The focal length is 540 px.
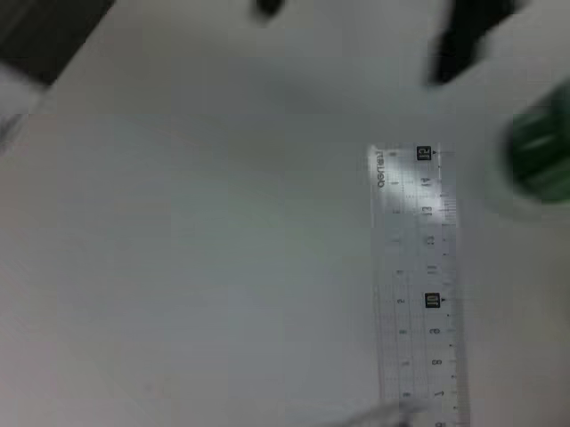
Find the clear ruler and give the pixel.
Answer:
[419, 285]

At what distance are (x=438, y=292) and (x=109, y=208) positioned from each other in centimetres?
18.4

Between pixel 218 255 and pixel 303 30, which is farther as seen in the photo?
pixel 303 30

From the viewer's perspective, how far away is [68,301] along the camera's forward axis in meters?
0.265

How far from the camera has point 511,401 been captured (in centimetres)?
29.7

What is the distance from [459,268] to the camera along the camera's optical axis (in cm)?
31.0

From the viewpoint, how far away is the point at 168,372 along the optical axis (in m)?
0.265

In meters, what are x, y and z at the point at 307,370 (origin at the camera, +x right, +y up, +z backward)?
(0.009, -0.080, -0.278)

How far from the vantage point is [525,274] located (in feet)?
1.046

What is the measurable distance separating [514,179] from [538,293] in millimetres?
68

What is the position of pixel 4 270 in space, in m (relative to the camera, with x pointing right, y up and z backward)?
(-0.138, -0.027, -0.263)

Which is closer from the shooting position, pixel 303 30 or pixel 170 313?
pixel 170 313

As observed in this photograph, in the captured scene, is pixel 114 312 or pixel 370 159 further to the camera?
pixel 370 159

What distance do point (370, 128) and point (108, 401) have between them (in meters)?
0.204

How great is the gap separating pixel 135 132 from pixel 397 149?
0.493ft

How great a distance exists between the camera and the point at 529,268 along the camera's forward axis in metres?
0.320

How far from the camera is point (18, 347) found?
0.255 meters

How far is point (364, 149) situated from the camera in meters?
0.317
